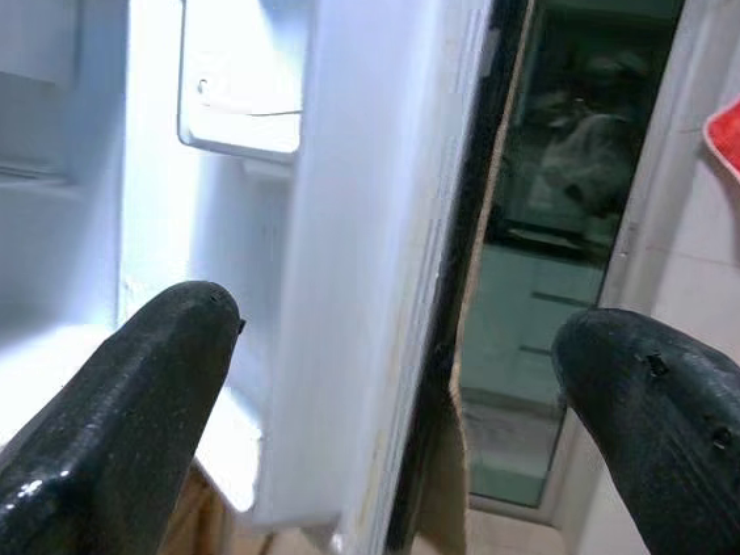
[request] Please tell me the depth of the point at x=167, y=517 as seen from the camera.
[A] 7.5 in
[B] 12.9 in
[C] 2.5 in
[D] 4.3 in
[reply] C
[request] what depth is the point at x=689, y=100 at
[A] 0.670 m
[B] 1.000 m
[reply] B
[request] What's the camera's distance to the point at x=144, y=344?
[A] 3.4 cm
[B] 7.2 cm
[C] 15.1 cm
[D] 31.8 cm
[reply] B
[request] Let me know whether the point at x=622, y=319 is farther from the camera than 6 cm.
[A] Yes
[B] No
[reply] A
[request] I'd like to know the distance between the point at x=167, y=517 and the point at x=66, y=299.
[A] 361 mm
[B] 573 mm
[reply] B
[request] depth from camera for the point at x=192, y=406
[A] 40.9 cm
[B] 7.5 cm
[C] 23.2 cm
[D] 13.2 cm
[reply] B
